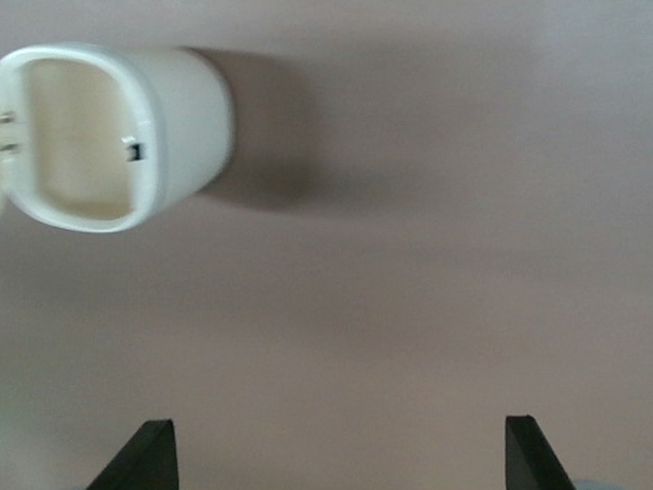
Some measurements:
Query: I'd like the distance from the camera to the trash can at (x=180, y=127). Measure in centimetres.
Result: 41.1
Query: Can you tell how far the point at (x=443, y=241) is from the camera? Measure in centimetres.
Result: 48.2
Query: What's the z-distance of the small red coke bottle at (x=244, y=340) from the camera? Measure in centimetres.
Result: can't see any small red coke bottle
